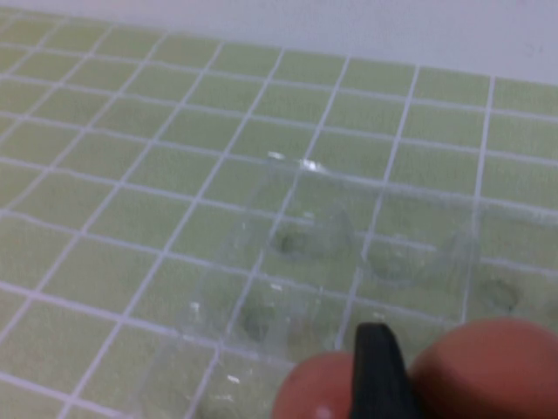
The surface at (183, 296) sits 0.260 meters from the camera.
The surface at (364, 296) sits 0.257 meters from the camera.
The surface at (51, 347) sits 0.246 meters from the camera.
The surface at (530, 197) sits 0.299 meters from the camera.
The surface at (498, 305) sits 0.250 meters from the camera.
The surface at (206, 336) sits 0.245 meters from the camera.
